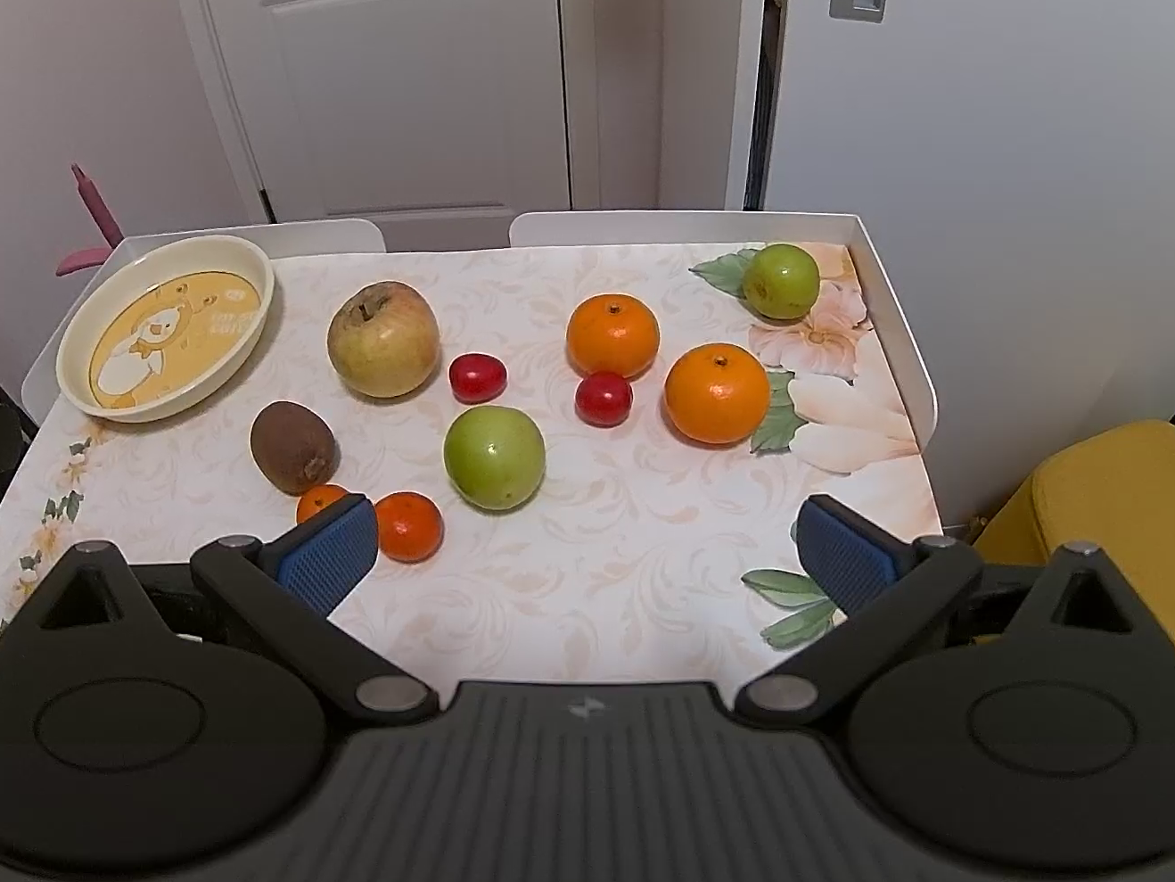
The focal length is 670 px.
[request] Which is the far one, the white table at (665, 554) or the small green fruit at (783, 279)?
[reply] the small green fruit
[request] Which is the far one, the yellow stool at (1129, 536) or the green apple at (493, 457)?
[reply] the yellow stool
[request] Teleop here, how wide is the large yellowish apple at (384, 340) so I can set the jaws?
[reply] roughly 7.2 centimeters
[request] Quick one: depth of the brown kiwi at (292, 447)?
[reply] roughly 35.9 centimeters
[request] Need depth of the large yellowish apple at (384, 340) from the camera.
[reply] roughly 38.5 centimeters
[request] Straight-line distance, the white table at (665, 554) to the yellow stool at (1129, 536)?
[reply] roughly 74.2 centimeters
